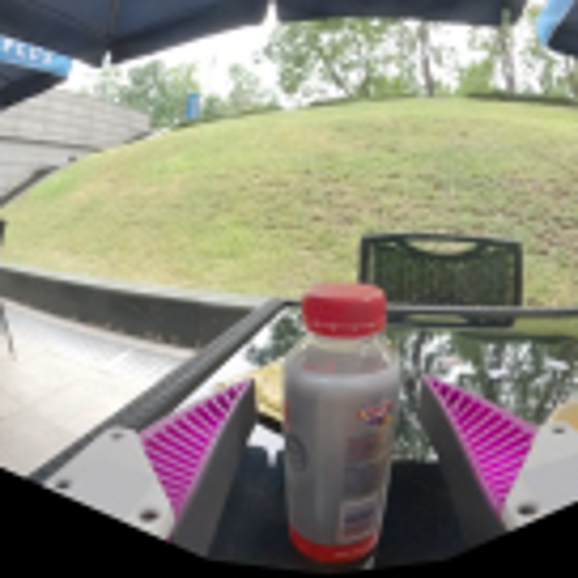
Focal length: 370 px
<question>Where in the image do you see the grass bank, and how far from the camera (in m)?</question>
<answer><363, 189>, 3.66 m</answer>
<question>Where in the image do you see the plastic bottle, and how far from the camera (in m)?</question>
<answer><342, 435>, 0.16 m</answer>
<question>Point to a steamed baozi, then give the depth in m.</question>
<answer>Not in view.</answer>
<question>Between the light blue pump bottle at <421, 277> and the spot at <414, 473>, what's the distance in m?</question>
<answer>Not found.</answer>
